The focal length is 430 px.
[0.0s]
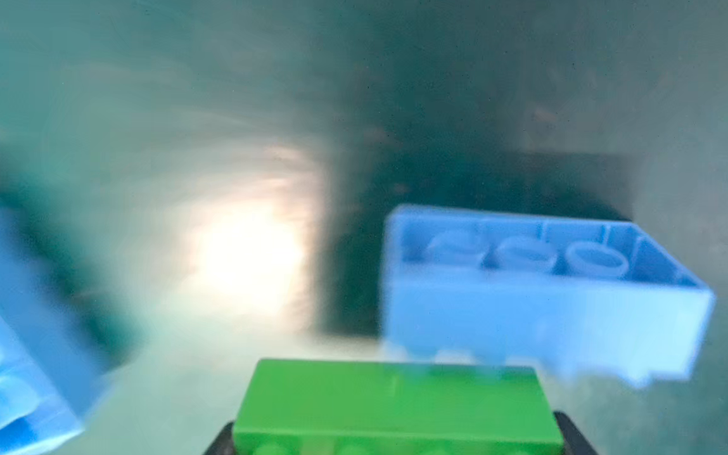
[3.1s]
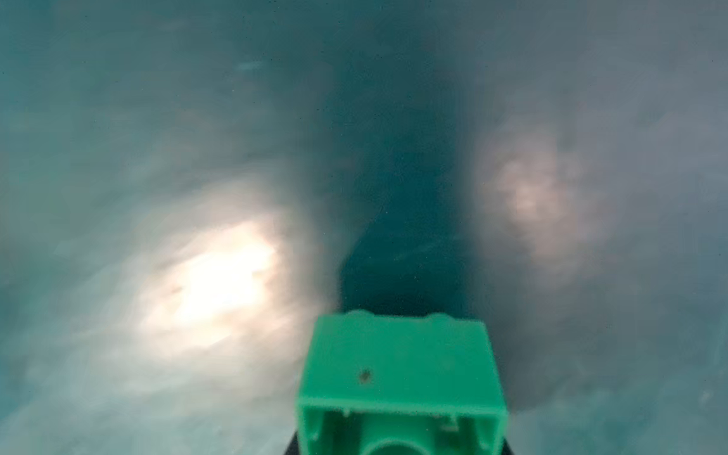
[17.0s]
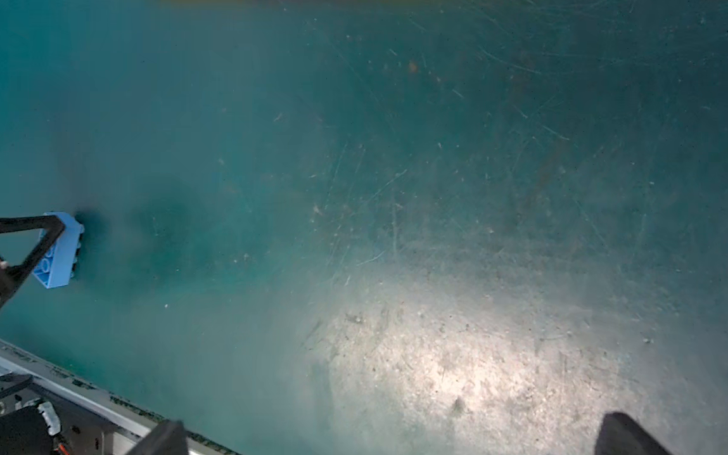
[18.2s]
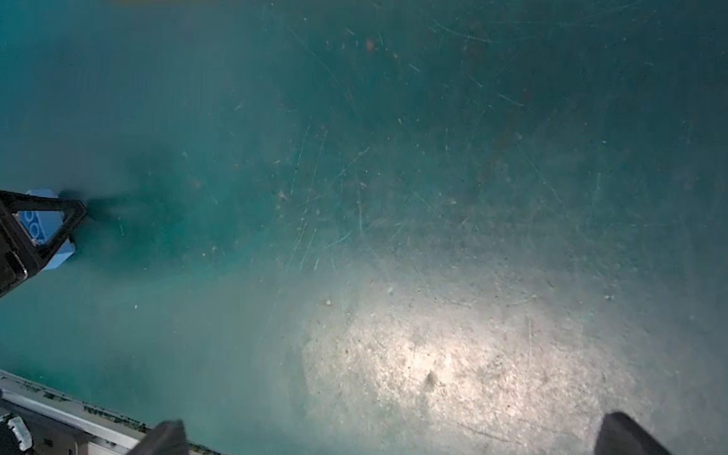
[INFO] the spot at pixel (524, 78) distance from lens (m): 0.23
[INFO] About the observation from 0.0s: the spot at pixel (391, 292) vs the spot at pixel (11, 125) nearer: spot at pixel (391, 292)
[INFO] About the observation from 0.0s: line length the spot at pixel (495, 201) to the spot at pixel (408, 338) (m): 0.04
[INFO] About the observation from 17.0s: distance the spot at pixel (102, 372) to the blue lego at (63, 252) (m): 0.12
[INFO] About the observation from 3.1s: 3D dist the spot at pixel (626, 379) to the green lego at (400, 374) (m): 0.06
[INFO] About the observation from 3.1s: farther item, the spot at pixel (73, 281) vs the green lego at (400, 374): spot at pixel (73, 281)
